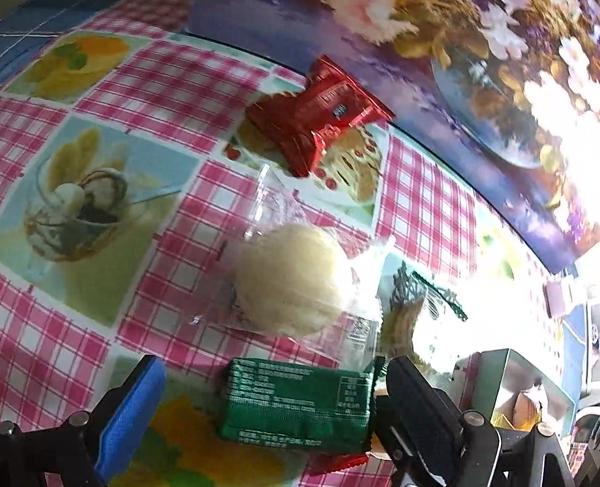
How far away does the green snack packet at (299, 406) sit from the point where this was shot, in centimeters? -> 11.5 centimeters
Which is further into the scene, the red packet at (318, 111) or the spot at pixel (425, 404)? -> the red packet at (318, 111)
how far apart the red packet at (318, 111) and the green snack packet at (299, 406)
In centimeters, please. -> 16.9 centimeters
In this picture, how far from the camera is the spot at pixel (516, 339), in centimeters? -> 23.9 centimeters
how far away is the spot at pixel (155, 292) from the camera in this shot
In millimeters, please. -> 138 millimeters
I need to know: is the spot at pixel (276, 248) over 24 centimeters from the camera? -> no
